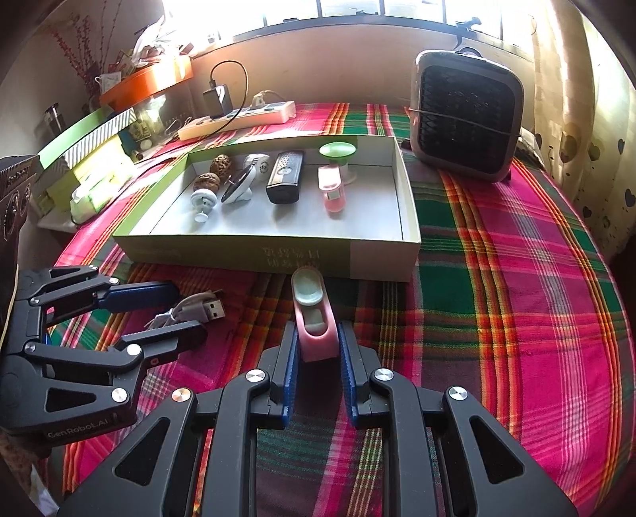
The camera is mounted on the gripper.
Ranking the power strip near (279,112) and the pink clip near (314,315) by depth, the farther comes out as the power strip.
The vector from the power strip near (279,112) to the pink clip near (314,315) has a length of 0.378m.
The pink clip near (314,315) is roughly 0.017m across.
